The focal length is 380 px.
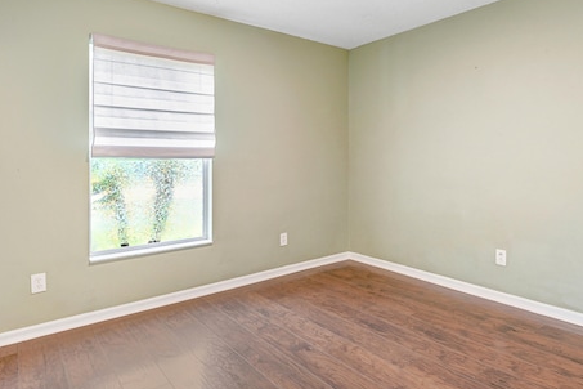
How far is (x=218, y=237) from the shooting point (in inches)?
135

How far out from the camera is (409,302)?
10.1 ft

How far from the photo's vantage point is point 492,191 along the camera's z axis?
3019 millimetres

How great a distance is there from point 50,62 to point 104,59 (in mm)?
325

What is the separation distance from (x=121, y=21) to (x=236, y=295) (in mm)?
2334

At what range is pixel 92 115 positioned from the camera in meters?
2.79

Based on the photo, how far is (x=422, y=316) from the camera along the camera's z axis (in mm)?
2802

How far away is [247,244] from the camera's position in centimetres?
362

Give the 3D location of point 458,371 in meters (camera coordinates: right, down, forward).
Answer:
(0.93, 0.97, 2.07)

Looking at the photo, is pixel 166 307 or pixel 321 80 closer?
pixel 166 307

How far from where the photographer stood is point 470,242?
320 centimetres

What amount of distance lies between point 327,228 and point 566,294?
2.26 meters

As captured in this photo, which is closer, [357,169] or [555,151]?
[555,151]

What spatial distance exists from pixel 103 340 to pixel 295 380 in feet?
4.37

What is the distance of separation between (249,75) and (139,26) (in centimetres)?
97

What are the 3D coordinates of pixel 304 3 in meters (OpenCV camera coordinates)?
(0.11, -1.54, 2.99)

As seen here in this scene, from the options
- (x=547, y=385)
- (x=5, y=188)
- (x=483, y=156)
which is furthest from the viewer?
(x=483, y=156)

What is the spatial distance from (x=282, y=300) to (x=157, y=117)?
69.7 inches

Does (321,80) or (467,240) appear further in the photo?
(321,80)

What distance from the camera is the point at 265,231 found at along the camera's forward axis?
3.73 m

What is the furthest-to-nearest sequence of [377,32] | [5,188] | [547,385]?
[377,32] → [5,188] → [547,385]

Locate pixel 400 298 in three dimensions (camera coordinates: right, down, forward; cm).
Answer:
(93, 86, 317)

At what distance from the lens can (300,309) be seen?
2.99 metres
